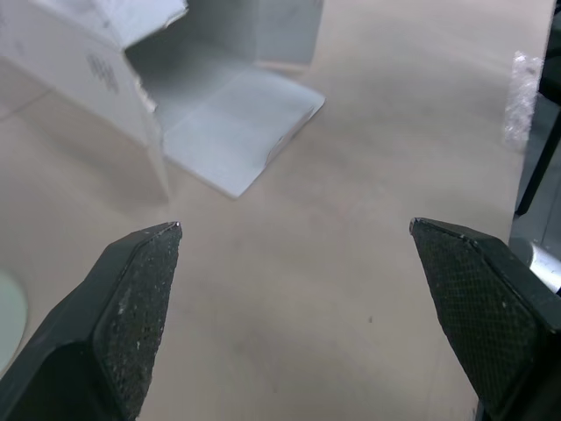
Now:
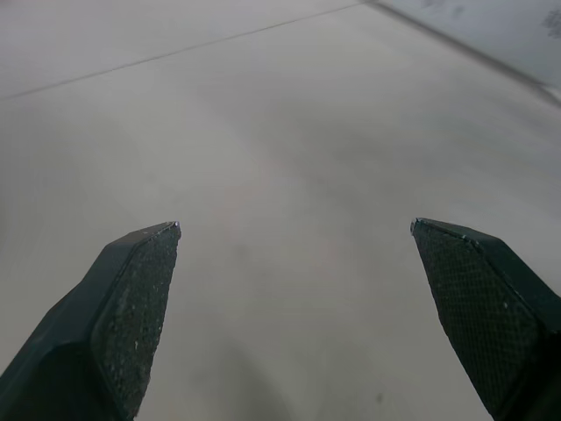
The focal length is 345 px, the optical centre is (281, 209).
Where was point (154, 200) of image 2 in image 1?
[149, 223]
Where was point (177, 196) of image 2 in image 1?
[168, 214]
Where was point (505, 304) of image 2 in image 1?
on the gripper
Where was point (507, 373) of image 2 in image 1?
on the gripper
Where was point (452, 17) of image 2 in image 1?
out of view
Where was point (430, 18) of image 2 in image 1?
out of view
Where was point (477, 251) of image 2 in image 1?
on the gripper
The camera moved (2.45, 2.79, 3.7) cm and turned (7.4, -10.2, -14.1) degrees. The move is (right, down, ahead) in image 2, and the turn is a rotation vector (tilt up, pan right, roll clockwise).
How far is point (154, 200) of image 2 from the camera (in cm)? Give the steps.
Same point in image 1: (149, 223)
Lens distortion: small
Corrected for the turn = (149, 223) rotated by (-7.4, 10.2, 14.1) degrees = (210, 242)
Disparity in x = 210 − 154 = 56 px
Pixels from centre = 210 − 281 = -71 px
Depth = (focal length × move right − pixels from centre × move ahead) ÷ disparity = (345 × 2.45 − (-71) × 3.7) ÷ 56 = (845.25 − (-262.7)) ÷ 56 = 1107.95 ÷ 56 = 19.8 cm
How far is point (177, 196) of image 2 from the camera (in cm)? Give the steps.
Same point in image 1: (168, 214)
Lens distortion: small
Corrected for the turn = (168, 214) rotated by (-7.4, 10.2, 14.1) degrees = (229, 238)
Disparity in x = 229 − 177 = 52 px
Pixels from centre = 229 − 281 = -52 px
Depth = (focal length × move right − pixels from centre × move ahead) ÷ disparity = (345 × 2.45 − (-52) × 3.7) ÷ 52 = (845.25 − (-192.4)) ÷ 52 = 1037.65 ÷ 52 = 20.0 cm
